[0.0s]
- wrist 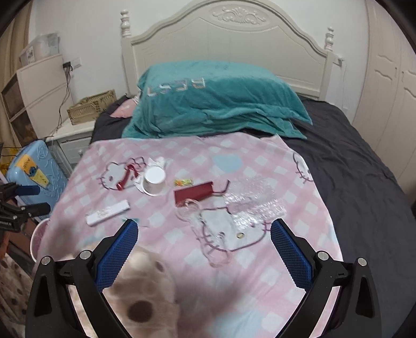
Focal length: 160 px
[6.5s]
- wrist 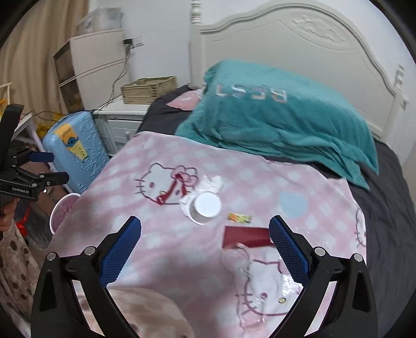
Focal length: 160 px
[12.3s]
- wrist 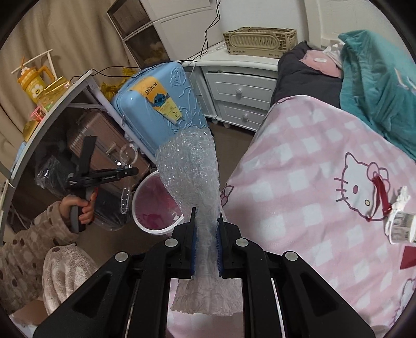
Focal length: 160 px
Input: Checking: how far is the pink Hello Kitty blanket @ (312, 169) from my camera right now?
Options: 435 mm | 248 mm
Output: 248 mm
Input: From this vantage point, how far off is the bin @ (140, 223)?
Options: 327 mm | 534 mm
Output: 534 mm
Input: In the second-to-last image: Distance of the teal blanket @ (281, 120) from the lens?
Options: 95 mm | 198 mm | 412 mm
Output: 412 mm
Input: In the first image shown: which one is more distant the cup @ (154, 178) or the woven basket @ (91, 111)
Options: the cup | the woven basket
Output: the woven basket
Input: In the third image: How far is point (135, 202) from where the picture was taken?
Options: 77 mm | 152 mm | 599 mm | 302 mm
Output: 599 mm
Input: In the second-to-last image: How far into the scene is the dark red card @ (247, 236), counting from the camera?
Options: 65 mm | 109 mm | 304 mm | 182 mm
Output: 304 mm
